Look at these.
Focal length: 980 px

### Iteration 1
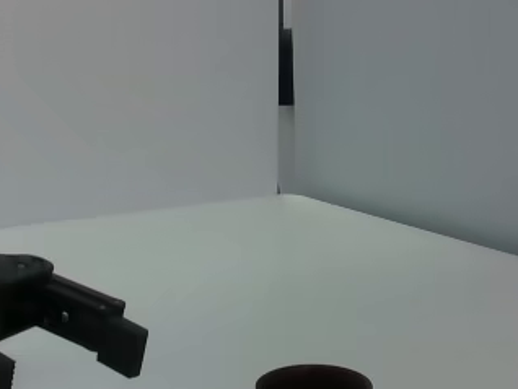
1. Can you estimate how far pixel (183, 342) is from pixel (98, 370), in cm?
6.3 cm
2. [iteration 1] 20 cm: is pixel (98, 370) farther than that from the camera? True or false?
True
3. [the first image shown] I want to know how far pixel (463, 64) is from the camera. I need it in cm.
80.1 cm

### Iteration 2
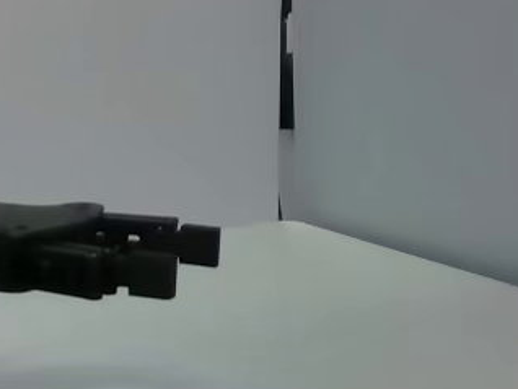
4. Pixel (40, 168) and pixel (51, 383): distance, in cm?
35.7 cm
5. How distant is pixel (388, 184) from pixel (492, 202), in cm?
13.1 cm
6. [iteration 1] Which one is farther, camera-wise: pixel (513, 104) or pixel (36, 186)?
Pixel (36, 186)
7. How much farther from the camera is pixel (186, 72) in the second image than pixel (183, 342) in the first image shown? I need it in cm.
35.0 cm
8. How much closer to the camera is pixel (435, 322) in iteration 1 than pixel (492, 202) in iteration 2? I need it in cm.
17.3 cm
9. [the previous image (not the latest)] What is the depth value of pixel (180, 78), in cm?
92.6 cm
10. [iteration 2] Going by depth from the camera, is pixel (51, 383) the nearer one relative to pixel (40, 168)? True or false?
True
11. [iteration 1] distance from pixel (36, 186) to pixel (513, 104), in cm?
41.2 cm
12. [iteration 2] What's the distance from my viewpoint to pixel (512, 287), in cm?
75.7 cm
